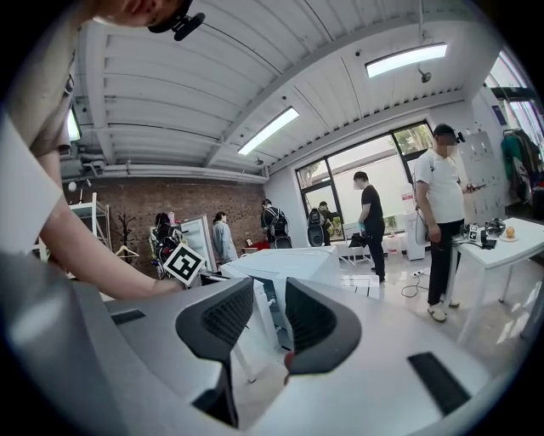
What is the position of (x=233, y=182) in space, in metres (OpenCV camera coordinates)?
(-1.076, -0.892, 3.349)

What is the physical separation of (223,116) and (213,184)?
5.486 feet

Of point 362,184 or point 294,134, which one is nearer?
point 362,184

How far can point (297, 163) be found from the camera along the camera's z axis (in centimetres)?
330.7

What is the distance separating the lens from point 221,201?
2.982 meters

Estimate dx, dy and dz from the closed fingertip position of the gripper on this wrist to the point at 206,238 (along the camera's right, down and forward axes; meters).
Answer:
(-0.899, 0.256, 1.531)

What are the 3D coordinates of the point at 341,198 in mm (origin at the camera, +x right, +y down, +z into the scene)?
(1663, -405, 2901)

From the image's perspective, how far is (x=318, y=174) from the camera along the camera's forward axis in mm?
3217

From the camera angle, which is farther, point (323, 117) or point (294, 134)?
point (294, 134)

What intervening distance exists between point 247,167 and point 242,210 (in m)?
1.260

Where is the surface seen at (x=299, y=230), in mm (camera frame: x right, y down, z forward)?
(735, 409, 3481)

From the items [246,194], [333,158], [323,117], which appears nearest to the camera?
[323,117]

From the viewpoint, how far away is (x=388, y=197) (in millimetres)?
2182

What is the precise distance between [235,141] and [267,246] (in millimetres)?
2394

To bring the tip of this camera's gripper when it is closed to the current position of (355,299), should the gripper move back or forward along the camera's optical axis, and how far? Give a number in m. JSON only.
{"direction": "back", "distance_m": 0.050}

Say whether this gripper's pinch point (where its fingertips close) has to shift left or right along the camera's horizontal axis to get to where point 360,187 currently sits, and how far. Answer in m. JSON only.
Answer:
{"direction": "right", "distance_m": 1.319}

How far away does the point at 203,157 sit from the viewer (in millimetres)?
2496

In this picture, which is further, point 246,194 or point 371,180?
point 246,194

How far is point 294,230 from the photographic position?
3586 millimetres

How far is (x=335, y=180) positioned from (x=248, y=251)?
8.947 ft

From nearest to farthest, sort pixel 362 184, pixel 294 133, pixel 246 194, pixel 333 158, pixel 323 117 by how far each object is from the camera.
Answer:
pixel 362 184 < pixel 323 117 < pixel 294 133 < pixel 333 158 < pixel 246 194

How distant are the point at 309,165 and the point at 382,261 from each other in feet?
9.279

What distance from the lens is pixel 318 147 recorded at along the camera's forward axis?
2741mm

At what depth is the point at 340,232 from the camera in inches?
117.20

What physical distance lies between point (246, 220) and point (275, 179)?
5.100 feet

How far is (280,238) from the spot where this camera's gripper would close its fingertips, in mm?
2215

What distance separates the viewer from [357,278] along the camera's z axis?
24.42 inches
